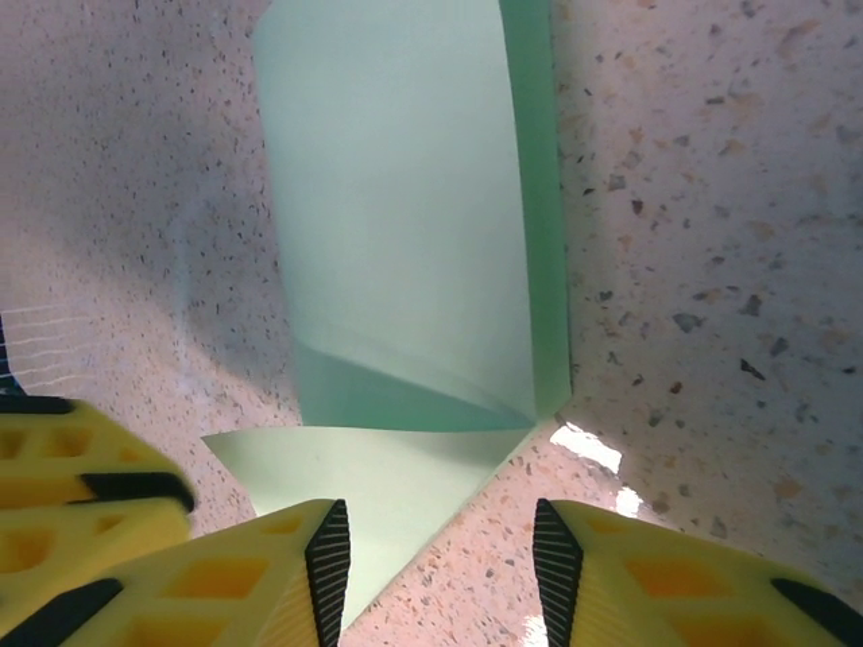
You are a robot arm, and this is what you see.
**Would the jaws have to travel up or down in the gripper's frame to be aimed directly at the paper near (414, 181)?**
Move up.

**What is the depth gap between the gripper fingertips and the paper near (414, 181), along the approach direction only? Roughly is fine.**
About 2 in along the axis.

